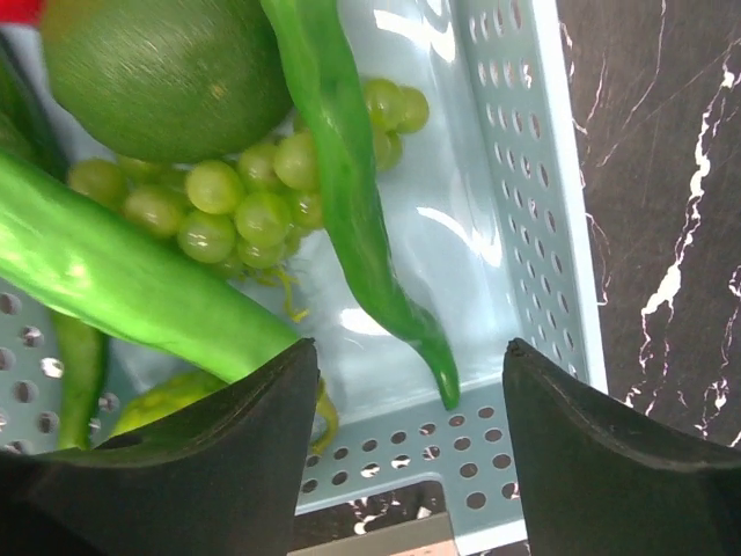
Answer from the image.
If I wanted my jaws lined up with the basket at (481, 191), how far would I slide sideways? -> Right: 32 millimeters.
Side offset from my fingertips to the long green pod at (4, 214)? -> Left: 109 millimeters.
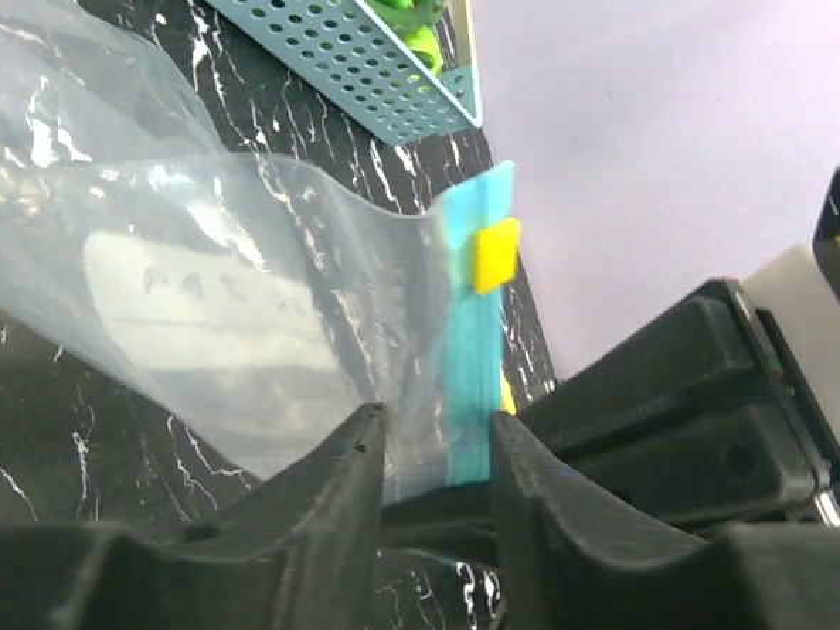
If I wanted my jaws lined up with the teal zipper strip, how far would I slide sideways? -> Right: 10 millimeters.
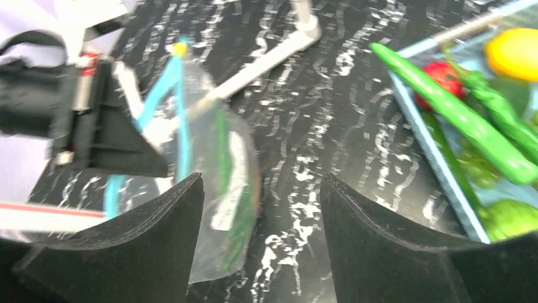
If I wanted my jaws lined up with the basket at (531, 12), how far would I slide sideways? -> Right: 338 millimeters.
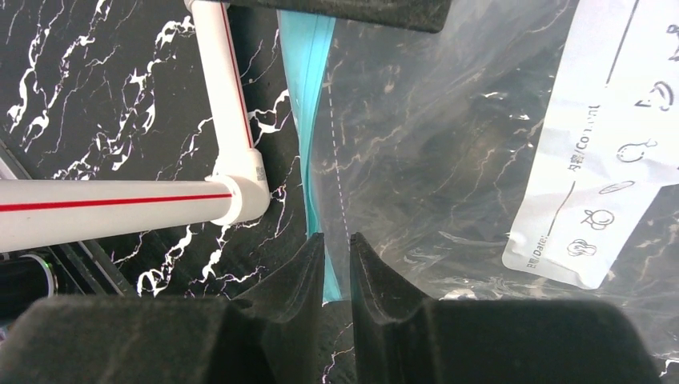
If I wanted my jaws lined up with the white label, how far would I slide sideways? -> Right: 154 millimeters.
